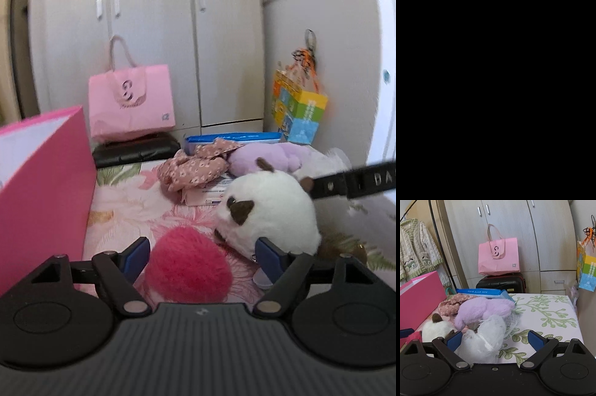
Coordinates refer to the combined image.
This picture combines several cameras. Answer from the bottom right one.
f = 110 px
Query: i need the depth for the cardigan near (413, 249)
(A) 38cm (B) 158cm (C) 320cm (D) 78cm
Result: D
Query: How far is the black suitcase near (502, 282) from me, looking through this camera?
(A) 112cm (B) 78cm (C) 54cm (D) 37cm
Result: B
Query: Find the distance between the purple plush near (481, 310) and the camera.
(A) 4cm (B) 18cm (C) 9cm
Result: B
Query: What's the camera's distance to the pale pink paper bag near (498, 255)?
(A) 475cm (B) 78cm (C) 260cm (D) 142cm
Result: B
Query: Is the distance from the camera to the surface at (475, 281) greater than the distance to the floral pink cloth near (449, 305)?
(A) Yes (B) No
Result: A
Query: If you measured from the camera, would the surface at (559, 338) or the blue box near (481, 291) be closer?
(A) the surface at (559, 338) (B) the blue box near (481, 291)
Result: A
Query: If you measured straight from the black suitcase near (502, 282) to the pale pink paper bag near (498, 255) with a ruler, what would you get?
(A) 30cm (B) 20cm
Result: B
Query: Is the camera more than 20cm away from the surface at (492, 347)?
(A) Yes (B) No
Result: B
